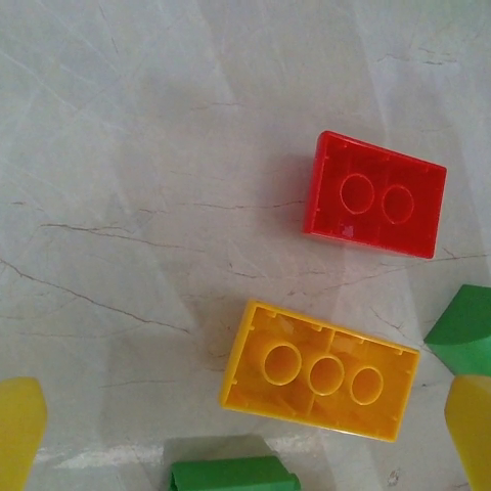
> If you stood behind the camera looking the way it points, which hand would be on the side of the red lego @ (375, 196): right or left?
right
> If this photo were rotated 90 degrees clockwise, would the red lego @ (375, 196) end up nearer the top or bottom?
bottom
